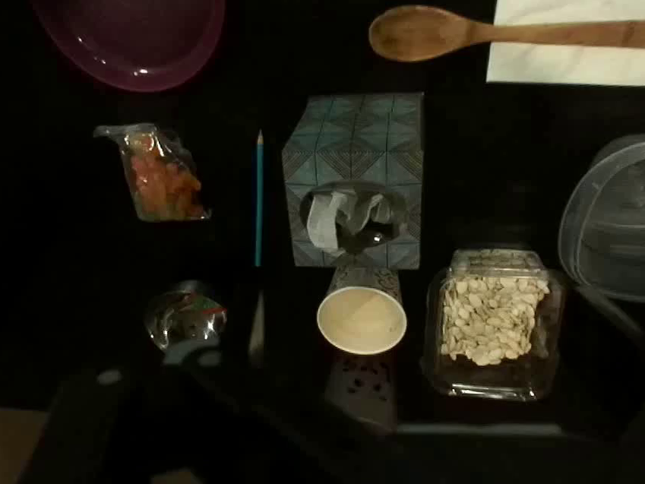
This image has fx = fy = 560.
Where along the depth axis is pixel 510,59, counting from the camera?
Roughly 497 mm.
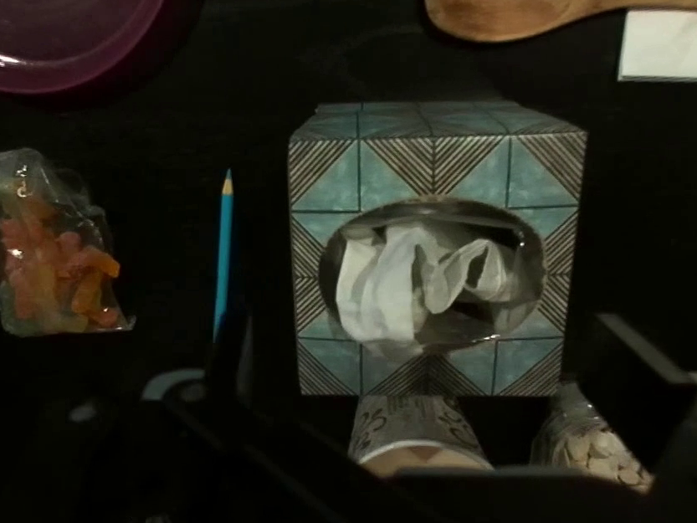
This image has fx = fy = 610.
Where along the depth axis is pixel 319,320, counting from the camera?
Roughly 258 mm.
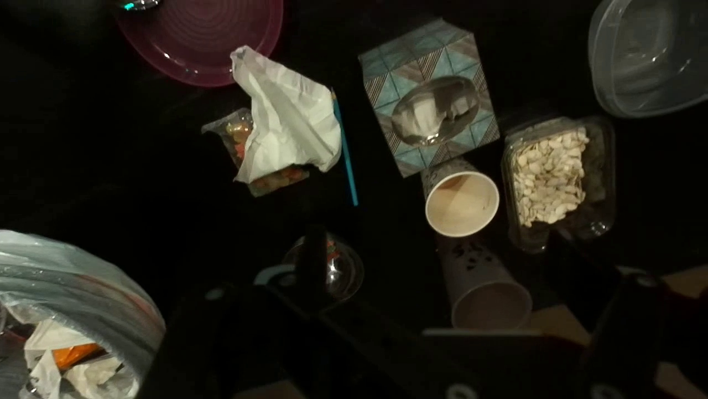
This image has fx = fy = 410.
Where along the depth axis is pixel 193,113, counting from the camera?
Roughly 523 mm.
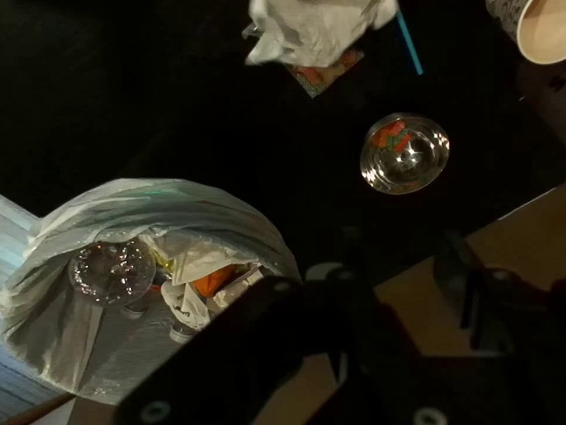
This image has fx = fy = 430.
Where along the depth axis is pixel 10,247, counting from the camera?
Roughly 1638 mm.
